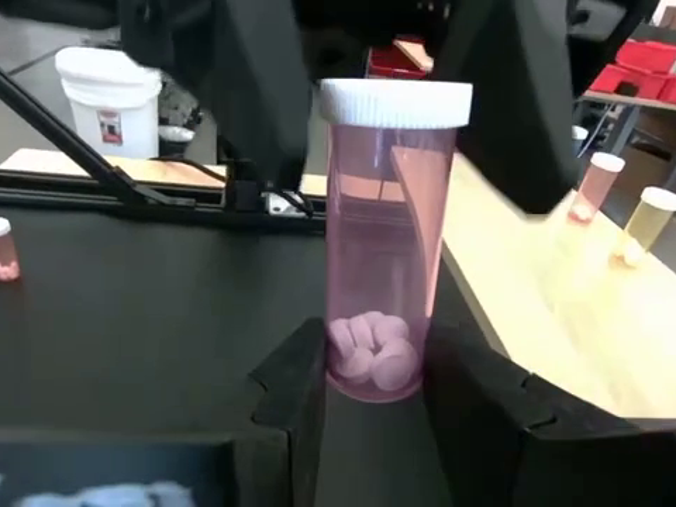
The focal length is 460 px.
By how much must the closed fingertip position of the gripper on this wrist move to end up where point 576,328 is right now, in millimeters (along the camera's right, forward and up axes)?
(147, 188, -30)

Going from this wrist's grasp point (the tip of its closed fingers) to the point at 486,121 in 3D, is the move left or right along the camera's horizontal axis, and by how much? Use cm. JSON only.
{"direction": "right", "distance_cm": 2.6}

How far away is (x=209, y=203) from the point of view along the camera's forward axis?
0.64 meters

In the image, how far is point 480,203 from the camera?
1.437 feet

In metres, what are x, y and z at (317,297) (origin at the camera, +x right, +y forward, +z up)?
(-0.023, 0.511, -0.050)

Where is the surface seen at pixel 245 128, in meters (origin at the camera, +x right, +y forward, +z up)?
(-0.017, 0.082, 0.023)

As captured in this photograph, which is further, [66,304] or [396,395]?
[66,304]

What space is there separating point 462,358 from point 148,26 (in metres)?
0.10

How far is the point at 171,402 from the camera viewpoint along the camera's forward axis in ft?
1.20

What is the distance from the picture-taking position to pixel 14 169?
1.962 feet

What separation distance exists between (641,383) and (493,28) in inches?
9.67

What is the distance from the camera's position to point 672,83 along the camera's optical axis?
244.8 cm

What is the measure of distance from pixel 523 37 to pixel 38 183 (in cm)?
65.6

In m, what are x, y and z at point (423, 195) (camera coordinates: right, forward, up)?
(0.015, 0.081, 0.010)

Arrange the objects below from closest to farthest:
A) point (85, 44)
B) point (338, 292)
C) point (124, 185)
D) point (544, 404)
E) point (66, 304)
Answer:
point (544, 404), point (338, 292), point (66, 304), point (124, 185), point (85, 44)

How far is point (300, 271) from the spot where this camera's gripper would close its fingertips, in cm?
44.0

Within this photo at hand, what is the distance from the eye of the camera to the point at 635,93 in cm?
247.6

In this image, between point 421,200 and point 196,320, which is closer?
point 421,200

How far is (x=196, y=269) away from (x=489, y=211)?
0.32m

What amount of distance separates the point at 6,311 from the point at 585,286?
19.82 inches

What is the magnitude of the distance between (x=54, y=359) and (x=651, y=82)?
2987 mm

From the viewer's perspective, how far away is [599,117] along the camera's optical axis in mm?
3403

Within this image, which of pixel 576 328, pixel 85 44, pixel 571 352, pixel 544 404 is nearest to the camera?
pixel 544 404

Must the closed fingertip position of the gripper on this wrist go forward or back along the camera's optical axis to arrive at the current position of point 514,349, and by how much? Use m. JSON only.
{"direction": "forward", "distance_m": 0.159}

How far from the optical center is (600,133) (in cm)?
338.9

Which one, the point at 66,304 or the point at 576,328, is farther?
the point at 66,304

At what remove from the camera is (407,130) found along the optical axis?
0.07 m
